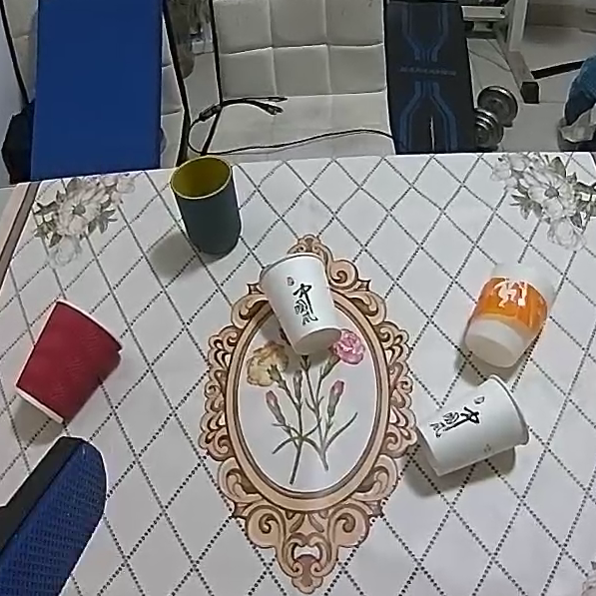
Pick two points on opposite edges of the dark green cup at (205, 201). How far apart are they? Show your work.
Actual size ≈ 11.8 cm
Endpoints: (196, 157), (217, 255)
Apparent size = √((217 - 196)² + (255 - 157)²) = 100 px
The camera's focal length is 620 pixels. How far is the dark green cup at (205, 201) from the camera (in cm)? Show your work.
Distance from the camera = focal length · actual size / apparent size = 620 · 11.8 / 100 = 73.2 cm
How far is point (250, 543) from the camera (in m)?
0.516
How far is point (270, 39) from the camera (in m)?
1.338
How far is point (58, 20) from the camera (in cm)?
118.0
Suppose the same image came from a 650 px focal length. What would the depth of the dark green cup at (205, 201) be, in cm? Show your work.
Distance from the camera = focal length · actual size / apparent size = 650 · 11.8 / 100 = 76.7 cm
